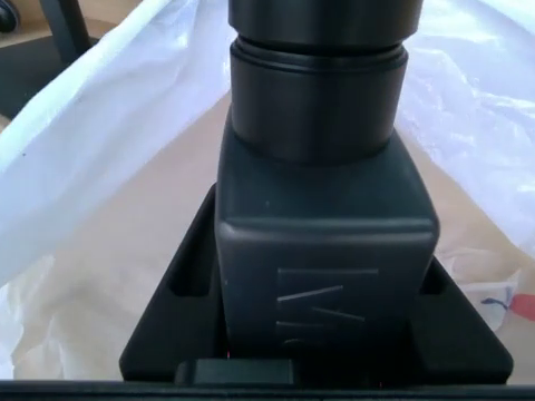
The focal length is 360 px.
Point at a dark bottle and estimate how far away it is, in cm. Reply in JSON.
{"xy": [328, 221], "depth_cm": 5.8}
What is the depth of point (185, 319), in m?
0.074
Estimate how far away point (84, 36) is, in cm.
38.6
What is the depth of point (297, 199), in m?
0.061
